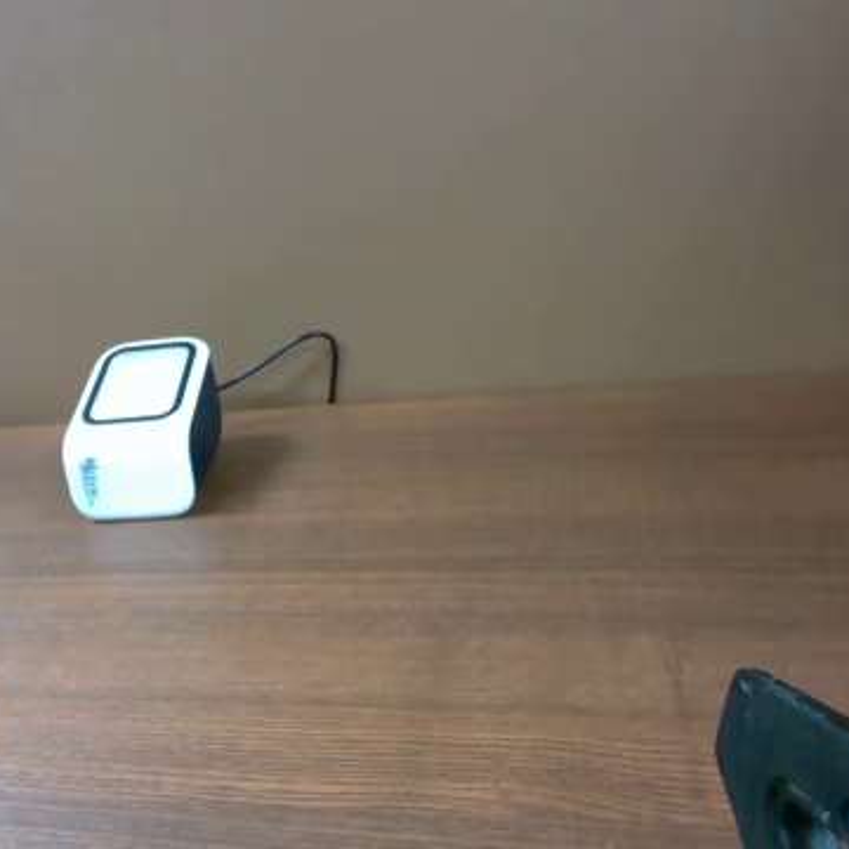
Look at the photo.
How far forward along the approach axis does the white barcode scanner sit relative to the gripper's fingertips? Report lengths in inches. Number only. 15.1
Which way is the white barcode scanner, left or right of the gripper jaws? left
